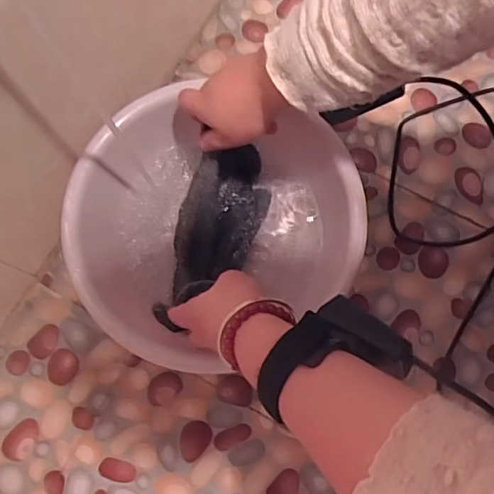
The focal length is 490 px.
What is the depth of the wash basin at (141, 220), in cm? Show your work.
Edge pixels: (60, 226), (367, 226)
Physical size ≈ 32.0 cm
Size in the image = 367 - 60 = 307 px
Distance from the camera = focal length × physical size / size in the image = 490 × 32.0 / 307 = 51.1 cm
